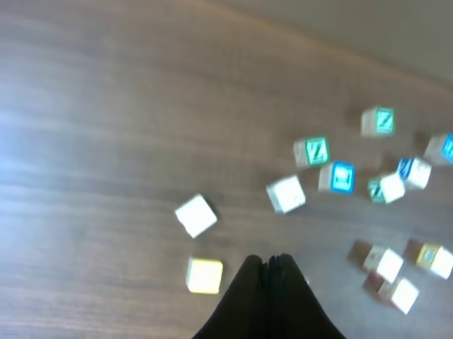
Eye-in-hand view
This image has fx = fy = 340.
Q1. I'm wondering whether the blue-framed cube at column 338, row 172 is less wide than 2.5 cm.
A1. No

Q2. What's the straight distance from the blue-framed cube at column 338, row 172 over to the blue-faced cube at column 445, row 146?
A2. Around 17.0 cm

